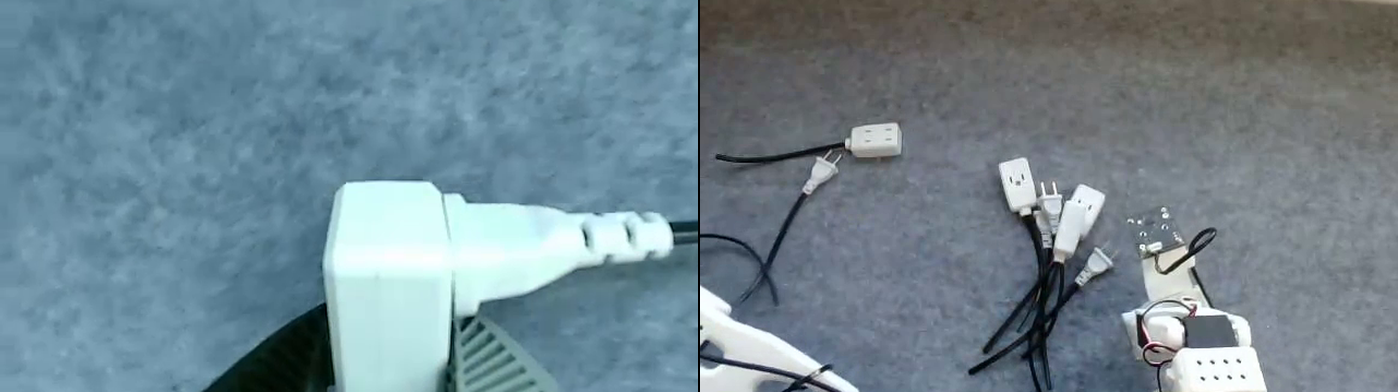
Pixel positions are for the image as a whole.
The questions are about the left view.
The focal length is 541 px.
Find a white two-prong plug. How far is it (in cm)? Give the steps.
Location: (530, 249)
Edges: (452, 255), (672, 232)
Apparent size = √((672 − 452)² + (255 − 232)²) = 221 px
Physical size ≈ 3.9 cm
Depth = focal length × physical size ÷ apparent size = 541 × 3.9 ÷ 221 = 9.5 cm
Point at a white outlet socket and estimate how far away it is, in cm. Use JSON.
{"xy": [385, 303], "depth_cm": 9.4}
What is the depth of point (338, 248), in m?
0.092
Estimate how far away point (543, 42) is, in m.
0.100
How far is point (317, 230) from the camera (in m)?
0.121
